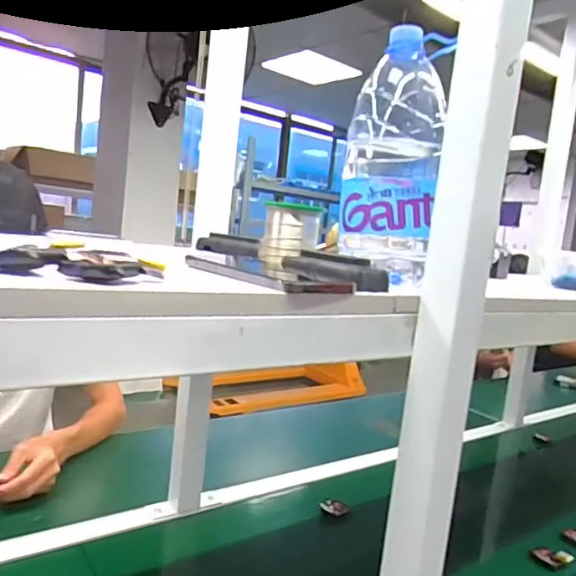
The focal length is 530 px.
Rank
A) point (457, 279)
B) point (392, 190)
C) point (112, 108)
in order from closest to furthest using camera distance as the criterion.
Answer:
point (457, 279) < point (392, 190) < point (112, 108)

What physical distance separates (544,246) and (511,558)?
0.819 m

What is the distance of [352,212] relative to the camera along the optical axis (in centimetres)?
49.7

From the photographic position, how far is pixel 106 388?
3.375 ft

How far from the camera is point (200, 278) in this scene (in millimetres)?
433

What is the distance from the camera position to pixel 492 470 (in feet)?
4.442

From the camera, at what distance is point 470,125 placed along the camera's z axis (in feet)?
1.401

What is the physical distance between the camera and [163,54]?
225.8 cm

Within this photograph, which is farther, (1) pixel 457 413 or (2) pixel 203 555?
(2) pixel 203 555

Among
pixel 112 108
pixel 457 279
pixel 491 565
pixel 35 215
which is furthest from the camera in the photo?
pixel 112 108

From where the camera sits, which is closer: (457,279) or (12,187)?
(457,279)

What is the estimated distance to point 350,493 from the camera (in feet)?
2.887

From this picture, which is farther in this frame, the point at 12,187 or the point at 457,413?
the point at 12,187

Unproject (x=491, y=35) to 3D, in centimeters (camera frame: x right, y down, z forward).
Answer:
(15.8, -19.6, 41.1)

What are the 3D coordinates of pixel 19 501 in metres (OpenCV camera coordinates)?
(-0.387, 0.308, 0.763)

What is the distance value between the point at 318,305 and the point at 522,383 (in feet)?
3.432

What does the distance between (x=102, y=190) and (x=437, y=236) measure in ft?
8.150

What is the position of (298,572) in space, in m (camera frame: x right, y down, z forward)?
(0.016, 0.436, 0.810)

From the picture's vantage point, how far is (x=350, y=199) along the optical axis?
500 millimetres

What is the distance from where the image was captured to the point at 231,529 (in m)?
0.887

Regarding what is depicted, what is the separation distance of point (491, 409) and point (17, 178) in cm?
167.1

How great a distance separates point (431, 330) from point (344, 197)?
0.153 metres

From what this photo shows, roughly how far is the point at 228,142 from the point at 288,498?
58.4 cm
